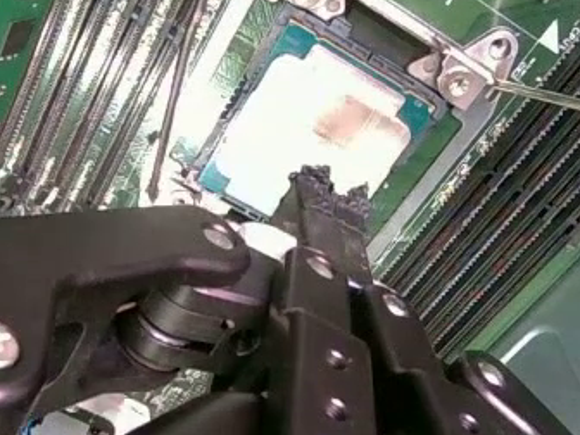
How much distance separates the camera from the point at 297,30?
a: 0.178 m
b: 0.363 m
a
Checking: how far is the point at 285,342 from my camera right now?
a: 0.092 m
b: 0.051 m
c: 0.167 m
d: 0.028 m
a
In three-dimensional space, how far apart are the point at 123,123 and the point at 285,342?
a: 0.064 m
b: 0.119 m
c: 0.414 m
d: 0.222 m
b
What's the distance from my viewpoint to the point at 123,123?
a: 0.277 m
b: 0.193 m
b
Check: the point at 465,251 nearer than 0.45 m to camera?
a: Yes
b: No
a
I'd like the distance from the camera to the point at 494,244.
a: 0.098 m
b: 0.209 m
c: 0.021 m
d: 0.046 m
b
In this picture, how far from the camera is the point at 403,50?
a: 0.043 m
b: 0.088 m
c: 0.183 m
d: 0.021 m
c
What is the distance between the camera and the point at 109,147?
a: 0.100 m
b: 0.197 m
b
